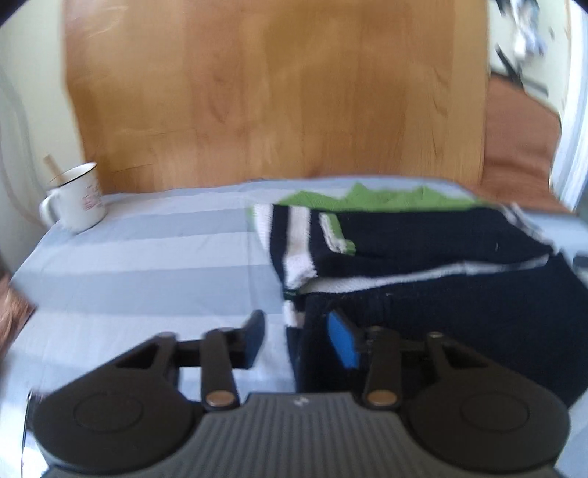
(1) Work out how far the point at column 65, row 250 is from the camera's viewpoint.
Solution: approx. 11.1 inches
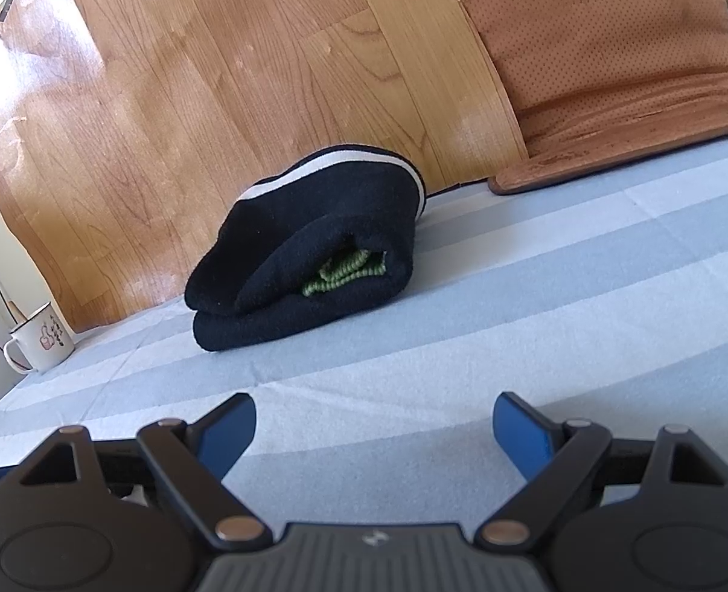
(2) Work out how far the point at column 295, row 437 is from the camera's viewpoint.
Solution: approx. 7.0 inches
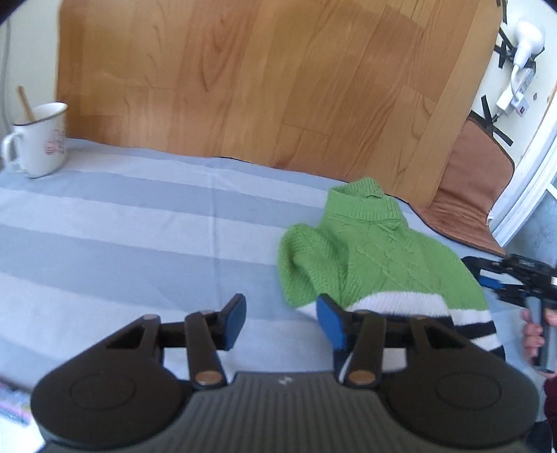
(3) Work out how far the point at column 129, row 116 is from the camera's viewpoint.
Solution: approx. 12.7 inches
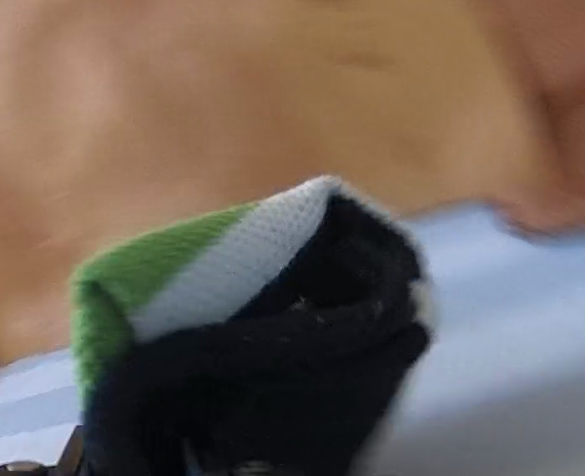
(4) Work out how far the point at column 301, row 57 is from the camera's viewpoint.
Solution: approx. 18.3 inches
